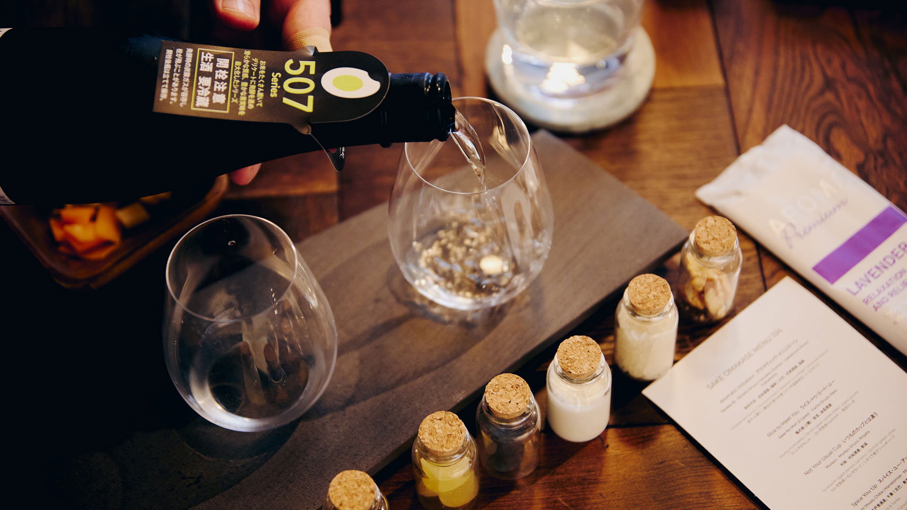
In the real scene, the surface at (x=581, y=66) and the empty stemless wine glass at pixel (x=245, y=325) are separated by 0.31 m, point to point.
Between the surface at (x=426, y=238) and the round coaster, the greater distance from the camera belongs to the round coaster.
The straight-line distance between the small glass jar at pixel (x=709, y=270) and the bottle label at pixel (x=268, y=84) is 0.26 m.
Looking through the camera, the jar with dried ingredient at pixel (x=509, y=429) is about 0.49 m away.
Measured point to point, the jar with dried ingredient at pixel (x=509, y=429) and the round coaster at pixel (x=578, y=106) are 0.26 m apart.
Measured point to point, the jar with white liquid at pixel (x=578, y=390) and the surface at (x=196, y=281) are 0.20 m apart.
